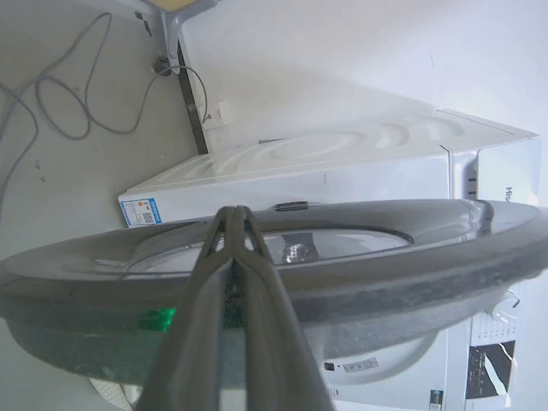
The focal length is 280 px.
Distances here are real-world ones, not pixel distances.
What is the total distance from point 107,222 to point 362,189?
0.60 meters

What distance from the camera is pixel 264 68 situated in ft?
3.36

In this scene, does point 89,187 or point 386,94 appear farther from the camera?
point 386,94

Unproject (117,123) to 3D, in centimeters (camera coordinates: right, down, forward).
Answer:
(-42.3, -22.2, 70.9)

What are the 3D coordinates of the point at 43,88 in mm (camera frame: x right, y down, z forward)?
(-492, -250, 527)

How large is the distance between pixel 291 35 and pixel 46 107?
0.80m

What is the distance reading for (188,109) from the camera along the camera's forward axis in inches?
40.47

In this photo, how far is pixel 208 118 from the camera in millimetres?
1115

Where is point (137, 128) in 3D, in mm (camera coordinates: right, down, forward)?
(-401, -227, 775)

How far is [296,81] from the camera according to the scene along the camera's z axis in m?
1.01

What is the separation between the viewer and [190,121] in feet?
3.40

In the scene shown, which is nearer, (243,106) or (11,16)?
(11,16)

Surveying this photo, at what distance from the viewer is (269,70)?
1022 mm

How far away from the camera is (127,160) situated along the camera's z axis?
72.9 centimetres

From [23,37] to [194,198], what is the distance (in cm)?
49.3

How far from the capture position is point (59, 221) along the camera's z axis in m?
0.54

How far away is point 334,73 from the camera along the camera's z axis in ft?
3.19

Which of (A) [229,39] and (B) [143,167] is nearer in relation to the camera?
(B) [143,167]

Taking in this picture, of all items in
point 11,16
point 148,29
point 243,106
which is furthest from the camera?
point 243,106

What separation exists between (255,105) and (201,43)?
32.5cm

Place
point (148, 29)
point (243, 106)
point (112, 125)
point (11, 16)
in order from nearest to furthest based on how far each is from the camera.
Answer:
point (11, 16)
point (112, 125)
point (148, 29)
point (243, 106)

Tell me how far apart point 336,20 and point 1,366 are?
1.23 metres

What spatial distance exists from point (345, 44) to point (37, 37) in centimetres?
86.9
